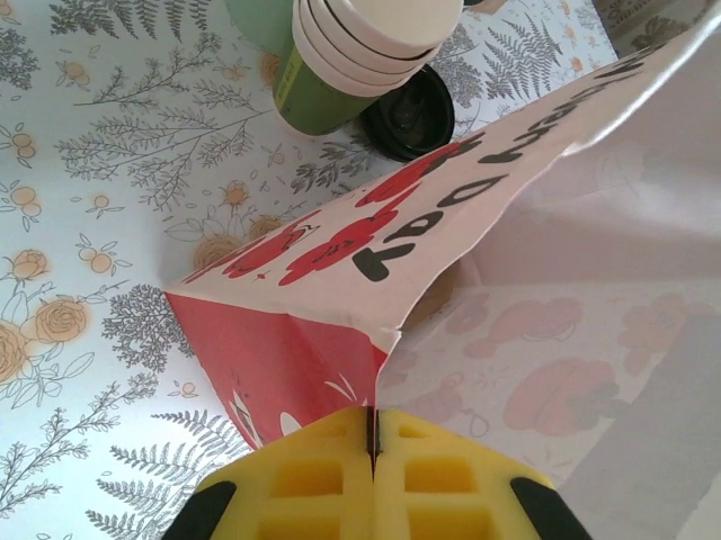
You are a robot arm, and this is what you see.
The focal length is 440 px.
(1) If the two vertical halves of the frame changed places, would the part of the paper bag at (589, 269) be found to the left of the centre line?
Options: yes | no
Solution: yes
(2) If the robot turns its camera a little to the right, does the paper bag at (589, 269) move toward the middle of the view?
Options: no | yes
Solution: yes
